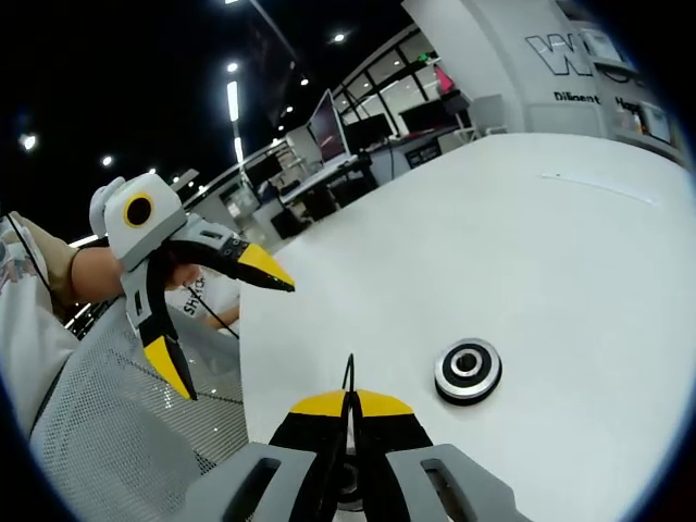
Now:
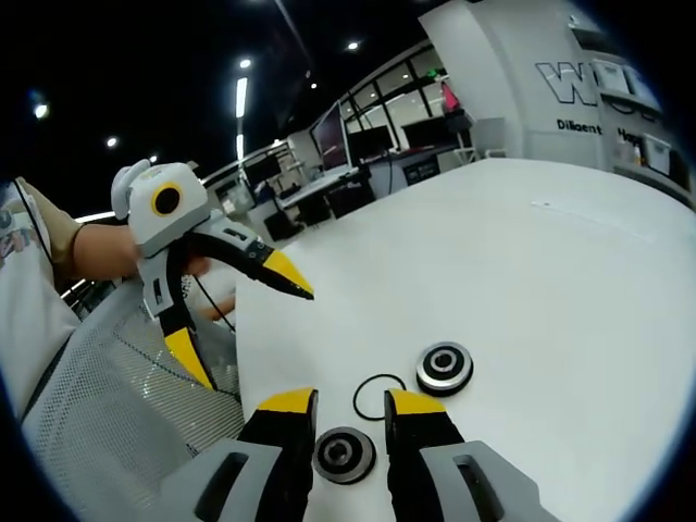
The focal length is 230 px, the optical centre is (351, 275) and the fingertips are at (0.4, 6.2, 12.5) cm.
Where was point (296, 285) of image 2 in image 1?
[273, 277]
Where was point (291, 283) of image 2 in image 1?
[268, 275]
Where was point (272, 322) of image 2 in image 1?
[274, 325]
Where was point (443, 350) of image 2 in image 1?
[465, 349]
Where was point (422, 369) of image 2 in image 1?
[441, 374]
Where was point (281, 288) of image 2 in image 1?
[260, 283]
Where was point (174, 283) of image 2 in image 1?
[155, 293]
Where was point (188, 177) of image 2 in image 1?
[158, 185]
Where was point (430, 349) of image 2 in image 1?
[449, 349]
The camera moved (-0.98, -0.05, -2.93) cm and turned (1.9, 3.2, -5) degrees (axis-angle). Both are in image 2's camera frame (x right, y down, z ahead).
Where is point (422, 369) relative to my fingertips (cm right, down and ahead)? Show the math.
Same point in image 1: (441, 374)
Lens distortion: too large to triangulate
Estimated depth: about 15.2 cm
Right of the camera: about 5.2 cm
Down from the camera: about 6.8 cm
Offset = (right, down, depth) - fingertips = (5.2, 6.8, 15.2) - (0.4, 6.2, 12.5) = (4.8, 0.6, 2.7) cm
Between the fingers? no
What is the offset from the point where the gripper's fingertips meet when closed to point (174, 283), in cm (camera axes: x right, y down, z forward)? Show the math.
Same point in image 1: (155, 293)
Lens distortion: too large to triangulate
Estimated depth: about 14.5 cm
Right of the camera: about -14.2 cm
Down from the camera: about 0.6 cm
Offset = (right, down, depth) - fingertips = (-14.2, 0.6, 14.5) - (0.4, 6.2, 12.5) = (-14.6, -5.6, 2.0) cm
Between the fingers? no
